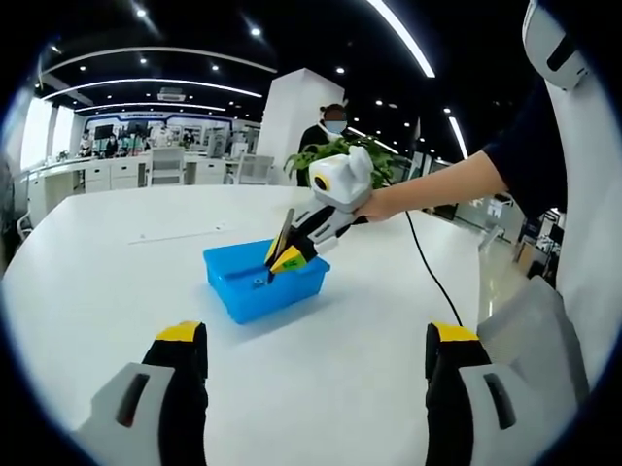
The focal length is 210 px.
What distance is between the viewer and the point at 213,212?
1.933 feet

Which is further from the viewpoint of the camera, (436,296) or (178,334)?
(436,296)

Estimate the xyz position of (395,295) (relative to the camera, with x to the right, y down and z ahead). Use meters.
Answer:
(0.154, 0.120, 0.364)

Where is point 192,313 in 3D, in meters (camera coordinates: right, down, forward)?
(-0.161, 0.104, 0.220)

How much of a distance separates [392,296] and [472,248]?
35.47 inches

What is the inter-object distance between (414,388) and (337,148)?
0.757m

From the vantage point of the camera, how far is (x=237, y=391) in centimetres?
14.3

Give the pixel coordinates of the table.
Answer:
(118, 244)

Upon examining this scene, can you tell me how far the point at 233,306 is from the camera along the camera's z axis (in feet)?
0.712

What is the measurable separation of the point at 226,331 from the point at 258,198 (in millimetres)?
713

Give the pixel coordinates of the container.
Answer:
(244, 292)

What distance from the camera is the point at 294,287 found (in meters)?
0.281

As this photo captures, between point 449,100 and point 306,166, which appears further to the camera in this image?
point 449,100

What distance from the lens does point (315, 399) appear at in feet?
0.506

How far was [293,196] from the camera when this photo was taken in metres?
1.050

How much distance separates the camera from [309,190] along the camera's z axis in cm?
131.0

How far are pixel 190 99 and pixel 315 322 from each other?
21.905 ft

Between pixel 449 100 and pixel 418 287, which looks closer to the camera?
pixel 418 287

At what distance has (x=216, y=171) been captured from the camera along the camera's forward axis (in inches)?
93.54
